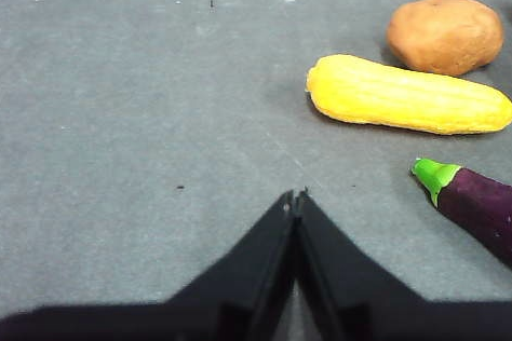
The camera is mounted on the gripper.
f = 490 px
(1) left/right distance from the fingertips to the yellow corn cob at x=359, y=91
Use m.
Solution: 0.041 meters right
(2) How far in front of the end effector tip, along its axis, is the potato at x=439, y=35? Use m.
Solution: 0.233 meters
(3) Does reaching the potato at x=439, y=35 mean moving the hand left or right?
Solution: Right
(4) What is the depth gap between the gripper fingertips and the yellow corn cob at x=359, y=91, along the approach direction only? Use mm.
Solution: 176 millimeters
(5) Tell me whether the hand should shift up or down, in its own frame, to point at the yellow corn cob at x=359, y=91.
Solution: Down
